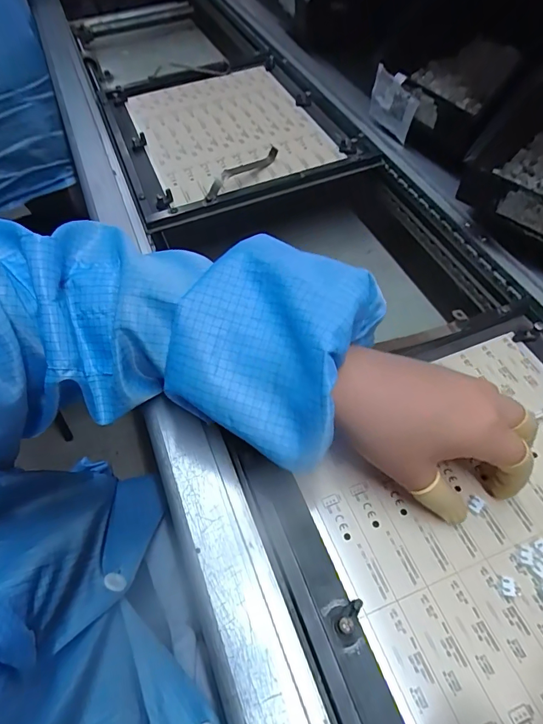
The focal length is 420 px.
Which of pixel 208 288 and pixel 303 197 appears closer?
pixel 208 288

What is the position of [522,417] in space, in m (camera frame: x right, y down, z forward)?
(0.144, 0.032, 0.252)

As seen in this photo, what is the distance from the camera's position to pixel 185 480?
0.278 metres

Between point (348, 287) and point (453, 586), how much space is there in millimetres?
186

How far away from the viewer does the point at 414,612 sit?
9.76 inches

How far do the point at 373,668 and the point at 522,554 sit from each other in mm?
110

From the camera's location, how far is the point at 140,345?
0.257 m

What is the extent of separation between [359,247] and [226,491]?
1.243 ft

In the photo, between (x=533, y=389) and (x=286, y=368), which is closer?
(x=286, y=368)

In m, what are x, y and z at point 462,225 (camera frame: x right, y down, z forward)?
(0.182, -0.132, 0.414)

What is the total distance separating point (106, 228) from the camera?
0.962 feet

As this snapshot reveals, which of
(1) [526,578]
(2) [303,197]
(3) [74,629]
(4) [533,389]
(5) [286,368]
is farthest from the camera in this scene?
(2) [303,197]

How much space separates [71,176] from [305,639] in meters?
0.875

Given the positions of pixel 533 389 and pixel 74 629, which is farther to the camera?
pixel 533 389

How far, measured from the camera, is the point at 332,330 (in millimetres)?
208

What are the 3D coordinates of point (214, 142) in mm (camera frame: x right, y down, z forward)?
(-72, -272, 514)

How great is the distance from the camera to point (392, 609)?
0.817 feet

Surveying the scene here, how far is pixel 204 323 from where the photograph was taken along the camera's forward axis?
241 mm

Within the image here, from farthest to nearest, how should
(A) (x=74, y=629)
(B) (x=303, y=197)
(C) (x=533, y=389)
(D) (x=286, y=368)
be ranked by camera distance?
(B) (x=303, y=197)
(C) (x=533, y=389)
(A) (x=74, y=629)
(D) (x=286, y=368)

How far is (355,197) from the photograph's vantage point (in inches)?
19.32

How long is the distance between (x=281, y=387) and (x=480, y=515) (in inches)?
6.16

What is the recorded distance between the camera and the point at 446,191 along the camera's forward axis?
0.432 metres

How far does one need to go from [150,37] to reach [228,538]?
118.2 centimetres
